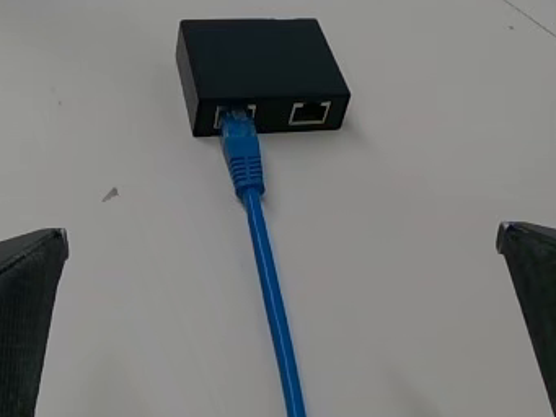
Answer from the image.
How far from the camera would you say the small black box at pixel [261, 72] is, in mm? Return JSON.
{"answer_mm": 226}
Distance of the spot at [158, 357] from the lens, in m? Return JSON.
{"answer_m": 0.17}
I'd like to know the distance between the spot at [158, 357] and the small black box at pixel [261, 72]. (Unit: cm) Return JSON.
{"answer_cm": 11}
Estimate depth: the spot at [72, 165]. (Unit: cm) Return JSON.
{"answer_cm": 21}
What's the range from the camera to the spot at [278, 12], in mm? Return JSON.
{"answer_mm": 283}
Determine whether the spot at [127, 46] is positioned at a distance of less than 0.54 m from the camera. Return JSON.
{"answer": true}
